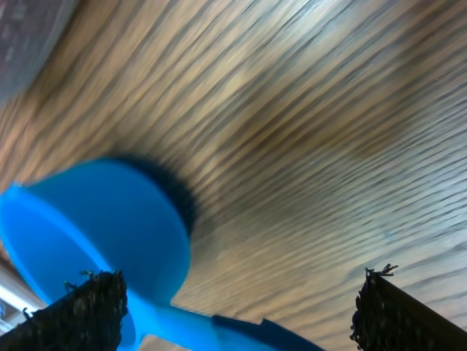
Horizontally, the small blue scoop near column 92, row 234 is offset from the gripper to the left.
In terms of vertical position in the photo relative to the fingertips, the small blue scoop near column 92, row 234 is further up.
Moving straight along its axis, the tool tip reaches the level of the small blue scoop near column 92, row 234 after 1.1 inches.
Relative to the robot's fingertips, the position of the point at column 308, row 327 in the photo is lower.
